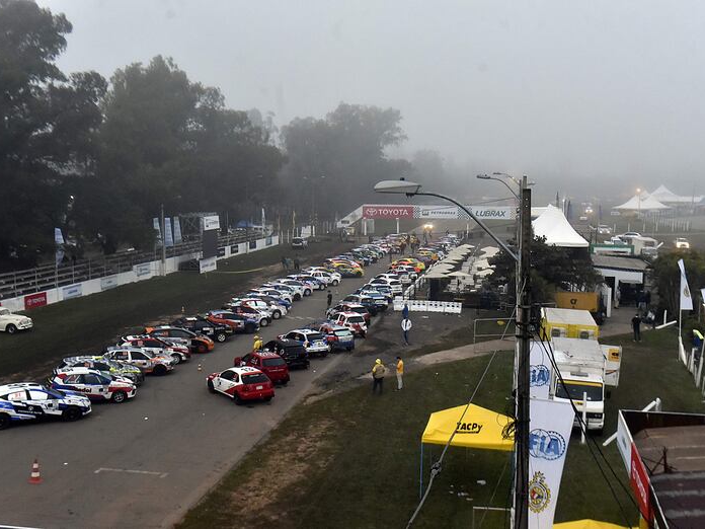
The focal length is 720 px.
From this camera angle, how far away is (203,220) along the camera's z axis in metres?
63.7

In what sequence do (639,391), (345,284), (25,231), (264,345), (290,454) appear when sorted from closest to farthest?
(290,454) < (639,391) < (264,345) < (25,231) < (345,284)

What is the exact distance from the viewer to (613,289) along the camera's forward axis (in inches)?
1924

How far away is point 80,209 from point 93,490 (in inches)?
1708

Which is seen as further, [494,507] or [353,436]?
[353,436]

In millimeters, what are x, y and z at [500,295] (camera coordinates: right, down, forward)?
(9348, 1948, 45515)

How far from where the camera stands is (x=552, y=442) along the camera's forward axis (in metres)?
12.0

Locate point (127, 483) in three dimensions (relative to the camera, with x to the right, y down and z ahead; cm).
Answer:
(-564, 549, 1797)

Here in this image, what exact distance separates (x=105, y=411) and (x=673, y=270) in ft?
111

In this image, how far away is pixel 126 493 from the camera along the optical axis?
17377mm

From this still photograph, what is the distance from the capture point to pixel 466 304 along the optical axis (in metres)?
47.2

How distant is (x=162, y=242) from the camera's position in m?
64.2

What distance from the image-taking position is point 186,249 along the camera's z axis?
73.4 meters

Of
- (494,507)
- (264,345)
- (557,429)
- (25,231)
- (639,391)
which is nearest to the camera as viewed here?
(557,429)

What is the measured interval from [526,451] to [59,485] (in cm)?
1243

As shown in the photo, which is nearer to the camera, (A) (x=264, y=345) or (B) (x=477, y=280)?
(A) (x=264, y=345)

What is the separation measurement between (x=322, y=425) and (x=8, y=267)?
129 feet

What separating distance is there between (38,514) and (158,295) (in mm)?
37155

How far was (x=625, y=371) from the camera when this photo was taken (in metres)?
29.8

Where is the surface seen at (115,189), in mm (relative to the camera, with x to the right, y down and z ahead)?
(-19379, -6182, 58816)

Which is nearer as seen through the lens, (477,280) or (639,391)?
(639,391)

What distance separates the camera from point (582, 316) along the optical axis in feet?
103

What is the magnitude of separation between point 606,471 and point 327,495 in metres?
7.32
